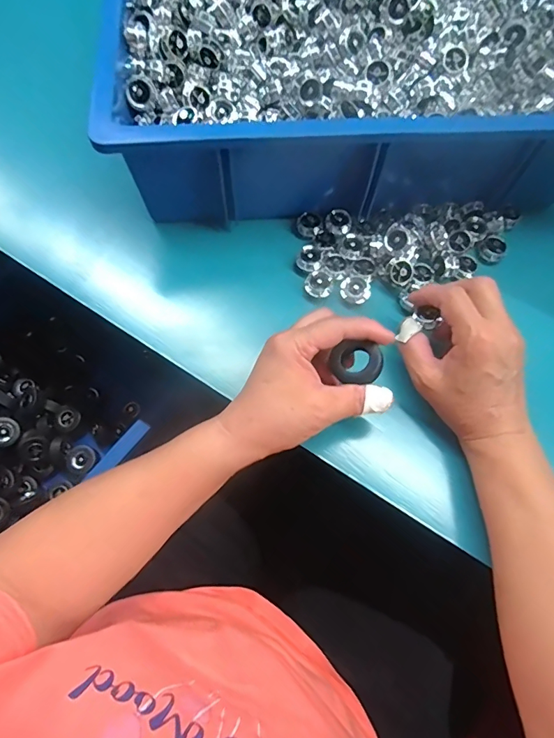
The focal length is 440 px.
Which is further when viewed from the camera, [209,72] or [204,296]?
[204,296]

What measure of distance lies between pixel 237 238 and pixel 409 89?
0.195 m

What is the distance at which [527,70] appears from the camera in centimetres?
41.1

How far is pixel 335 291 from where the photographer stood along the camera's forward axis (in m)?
0.402

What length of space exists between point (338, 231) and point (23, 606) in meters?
0.386

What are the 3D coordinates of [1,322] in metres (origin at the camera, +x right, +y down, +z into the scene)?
(-0.377, -0.063, 0.603)

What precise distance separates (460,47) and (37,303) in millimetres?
590

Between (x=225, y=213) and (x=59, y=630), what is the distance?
355mm

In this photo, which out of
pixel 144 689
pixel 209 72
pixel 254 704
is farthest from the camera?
pixel 209 72

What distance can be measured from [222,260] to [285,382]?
0.213 meters

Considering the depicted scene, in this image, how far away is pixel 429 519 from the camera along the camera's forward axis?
33.2 centimetres

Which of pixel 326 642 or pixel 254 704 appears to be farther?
pixel 326 642

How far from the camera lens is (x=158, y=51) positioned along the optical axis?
0.395 meters

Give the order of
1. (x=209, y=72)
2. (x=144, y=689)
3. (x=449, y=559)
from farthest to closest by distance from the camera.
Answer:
(x=449, y=559) → (x=209, y=72) → (x=144, y=689)

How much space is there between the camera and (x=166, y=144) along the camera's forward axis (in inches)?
13.02

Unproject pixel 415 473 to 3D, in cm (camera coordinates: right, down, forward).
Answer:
(11.2, 8.4, 35.7)

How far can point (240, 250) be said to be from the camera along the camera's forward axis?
0.447 m

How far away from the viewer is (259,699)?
0.937ft

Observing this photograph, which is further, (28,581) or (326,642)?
(326,642)

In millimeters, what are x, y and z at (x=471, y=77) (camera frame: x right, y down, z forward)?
(179, -269, 407)

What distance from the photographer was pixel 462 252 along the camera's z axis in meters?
0.415

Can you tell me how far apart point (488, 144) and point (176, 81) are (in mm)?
277

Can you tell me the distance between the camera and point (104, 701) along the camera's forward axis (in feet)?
0.757
